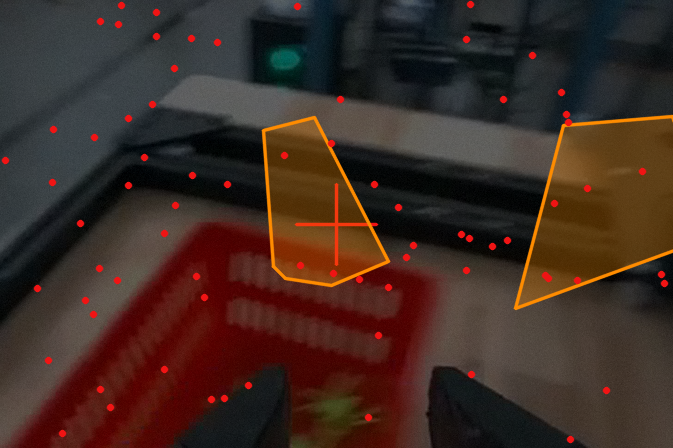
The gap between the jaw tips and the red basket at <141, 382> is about 15.3 cm.
